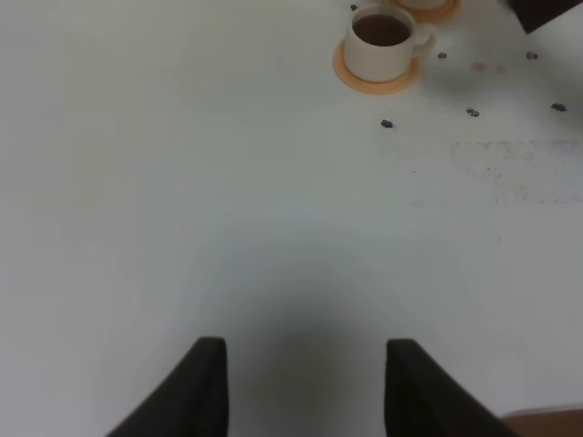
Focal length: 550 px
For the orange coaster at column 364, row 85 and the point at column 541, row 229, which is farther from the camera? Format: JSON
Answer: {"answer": "orange coaster at column 364, row 85"}
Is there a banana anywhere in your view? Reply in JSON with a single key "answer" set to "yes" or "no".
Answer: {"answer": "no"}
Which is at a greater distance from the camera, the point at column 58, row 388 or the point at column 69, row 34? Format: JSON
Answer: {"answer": "point at column 69, row 34"}
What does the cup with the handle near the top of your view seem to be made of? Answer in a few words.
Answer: Glazed ceramic, it seems
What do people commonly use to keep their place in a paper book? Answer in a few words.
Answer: A bookmark
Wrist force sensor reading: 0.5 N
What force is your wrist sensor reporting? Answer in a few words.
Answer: 0.5 N
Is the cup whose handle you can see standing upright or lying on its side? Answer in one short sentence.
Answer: The cup is standing upright.
